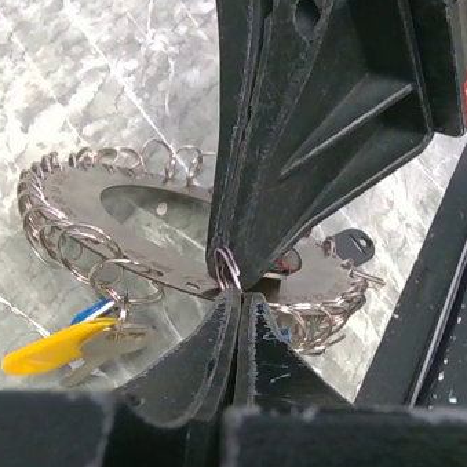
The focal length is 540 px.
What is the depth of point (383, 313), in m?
0.30
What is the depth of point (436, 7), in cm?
13.4
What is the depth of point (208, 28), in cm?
35.7
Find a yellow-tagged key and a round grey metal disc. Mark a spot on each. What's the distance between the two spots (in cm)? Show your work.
Yellow-tagged key: pixel (55, 350), depth ≈ 19.8 cm
Round grey metal disc: pixel (325, 281), depth ≈ 20.9 cm
Gap in the image plane ≈ 10.3 cm
Depth gap = 20.9 − 19.8 = 1.1 cm
Distance = √(gap in the image plane² + depth gap²) = √(10.3² + 1.1²) = 10.4 cm
